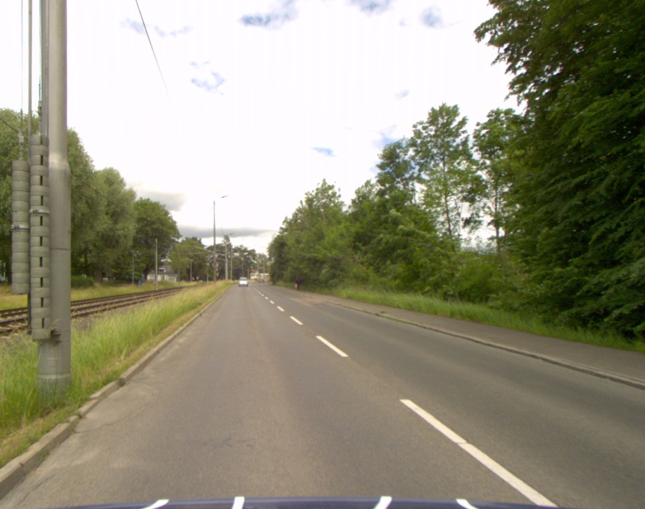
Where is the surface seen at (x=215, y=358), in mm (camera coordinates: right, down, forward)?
(-2308, 2180, 8683)

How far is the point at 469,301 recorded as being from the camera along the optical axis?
66.0ft

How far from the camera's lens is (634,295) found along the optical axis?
35.7 feet

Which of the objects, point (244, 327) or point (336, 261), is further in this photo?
point (336, 261)

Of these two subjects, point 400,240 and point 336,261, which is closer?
point 400,240

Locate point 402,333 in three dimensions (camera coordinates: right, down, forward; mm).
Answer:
(2153, 2348, 13243)

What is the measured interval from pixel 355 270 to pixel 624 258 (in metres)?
25.6

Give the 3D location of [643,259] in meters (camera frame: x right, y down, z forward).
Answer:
(6.45, 0.16, 10.53)

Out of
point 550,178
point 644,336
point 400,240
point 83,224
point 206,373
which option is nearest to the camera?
point 206,373

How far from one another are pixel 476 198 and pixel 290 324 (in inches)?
642

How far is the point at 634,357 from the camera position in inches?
389

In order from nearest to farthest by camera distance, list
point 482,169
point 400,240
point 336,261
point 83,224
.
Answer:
point 400,240
point 482,169
point 336,261
point 83,224

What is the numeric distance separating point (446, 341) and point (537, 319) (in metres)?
3.54

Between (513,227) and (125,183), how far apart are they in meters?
60.3

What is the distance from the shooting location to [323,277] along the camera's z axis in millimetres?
40786

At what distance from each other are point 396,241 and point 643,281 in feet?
41.4

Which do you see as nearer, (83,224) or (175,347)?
(175,347)

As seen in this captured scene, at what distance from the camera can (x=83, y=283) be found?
49.6 metres

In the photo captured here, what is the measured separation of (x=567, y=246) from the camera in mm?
13285

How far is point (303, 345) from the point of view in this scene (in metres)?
10.4

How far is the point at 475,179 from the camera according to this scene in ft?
88.9

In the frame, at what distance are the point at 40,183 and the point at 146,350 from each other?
17.9 ft

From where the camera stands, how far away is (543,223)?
14.2 meters
